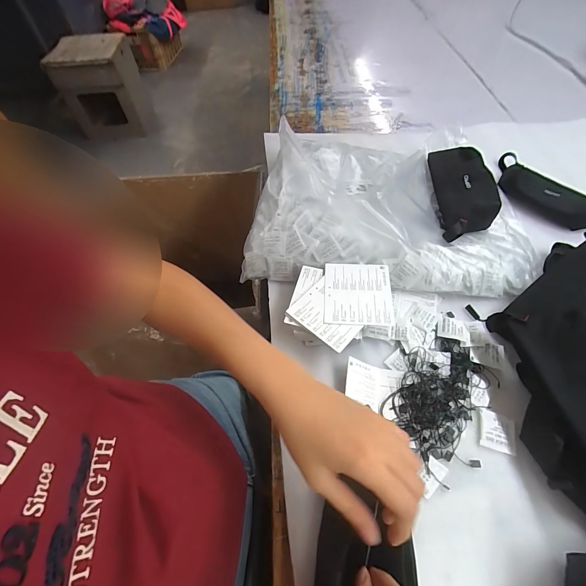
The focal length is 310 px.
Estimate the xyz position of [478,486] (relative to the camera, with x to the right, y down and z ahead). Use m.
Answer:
(0.201, 0.209, 0.340)

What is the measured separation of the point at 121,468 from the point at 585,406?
441 millimetres

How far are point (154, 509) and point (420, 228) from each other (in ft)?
1.648

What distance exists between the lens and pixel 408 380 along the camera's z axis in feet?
1.307

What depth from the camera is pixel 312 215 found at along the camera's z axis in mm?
487

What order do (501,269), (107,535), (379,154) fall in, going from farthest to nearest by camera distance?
(379,154)
(501,269)
(107,535)

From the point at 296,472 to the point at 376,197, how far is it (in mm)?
374

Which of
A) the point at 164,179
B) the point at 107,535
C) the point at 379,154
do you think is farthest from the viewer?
the point at 164,179

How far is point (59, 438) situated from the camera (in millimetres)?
194

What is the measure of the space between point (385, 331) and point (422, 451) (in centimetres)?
14.9

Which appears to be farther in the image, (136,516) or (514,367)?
(514,367)

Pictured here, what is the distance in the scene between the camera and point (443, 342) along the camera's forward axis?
1.421 ft

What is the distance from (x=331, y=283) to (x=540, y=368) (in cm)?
26.4

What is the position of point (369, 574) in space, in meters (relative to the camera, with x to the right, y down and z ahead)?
(0.062, 0.228, 0.253)

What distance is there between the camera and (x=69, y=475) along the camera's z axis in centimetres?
19.5

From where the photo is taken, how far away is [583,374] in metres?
0.332

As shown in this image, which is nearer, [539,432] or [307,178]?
[539,432]

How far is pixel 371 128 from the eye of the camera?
770 millimetres

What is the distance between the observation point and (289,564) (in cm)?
31.3

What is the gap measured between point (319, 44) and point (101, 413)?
1.278 metres

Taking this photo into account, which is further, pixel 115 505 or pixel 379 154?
pixel 379 154

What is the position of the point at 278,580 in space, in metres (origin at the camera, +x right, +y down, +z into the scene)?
(-0.014, 0.280, 0.306)

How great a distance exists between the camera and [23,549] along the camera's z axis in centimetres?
16.3
